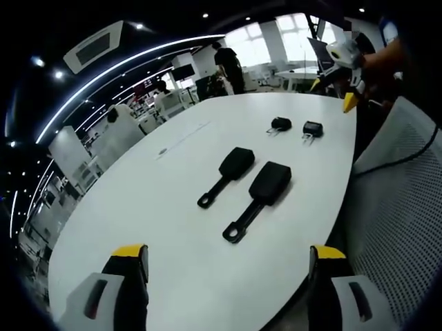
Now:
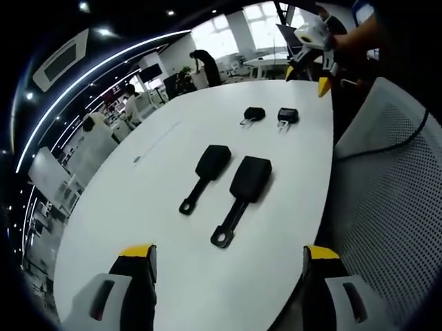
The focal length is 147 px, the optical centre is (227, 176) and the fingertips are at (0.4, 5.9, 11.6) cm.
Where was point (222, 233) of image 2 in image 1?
[235, 229]
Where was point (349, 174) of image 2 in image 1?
[364, 187]
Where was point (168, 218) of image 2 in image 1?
[184, 210]
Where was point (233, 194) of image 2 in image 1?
[251, 195]
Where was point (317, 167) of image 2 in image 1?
[335, 179]
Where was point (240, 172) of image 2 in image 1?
[261, 176]
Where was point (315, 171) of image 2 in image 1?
[332, 182]
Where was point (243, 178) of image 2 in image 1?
[263, 182]
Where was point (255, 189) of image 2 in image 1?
[274, 192]
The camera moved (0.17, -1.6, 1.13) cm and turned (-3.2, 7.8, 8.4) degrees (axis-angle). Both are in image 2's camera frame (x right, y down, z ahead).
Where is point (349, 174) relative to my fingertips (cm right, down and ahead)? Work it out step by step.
Match in image 1: (364, 187)
Lens distortion: too large to triangulate
Depth by eye ≈ 18.5 cm
Right of the camera ≈ 20.5 cm
Down from the camera ≈ -0.4 cm
Offset = (right, down, depth) - fingertips = (20.5, -0.4, 18.5) - (0.4, 5.9, 11.6) = (20.1, -6.3, 6.9) cm
Would the fingertips close on that exact spot? no
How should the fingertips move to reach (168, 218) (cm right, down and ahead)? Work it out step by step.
Match in image 1: (184, 210)
Lens distortion: small
With the camera's turn undone = (184, 210) rotated by (3.2, -7.8, -8.4) degrees = (167, 210)
Parallax in y = 210 - 218 = -8 px, too small to triangulate
Depth by eye ≈ 26.1 cm
Right of the camera ≈ -11.4 cm
Down from the camera ≈ 8.1 cm
Offset = (right, down, depth) - fingertips = (-11.4, 8.1, 26.1) - (0.4, 5.9, 11.6) = (-11.8, 2.2, 14.5) cm
Would the fingertips close on that exact spot? no
